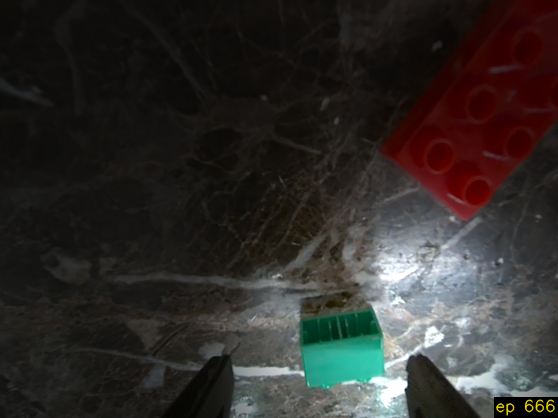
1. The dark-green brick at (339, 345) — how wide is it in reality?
3.1cm
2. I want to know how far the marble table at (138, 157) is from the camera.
9.5cm
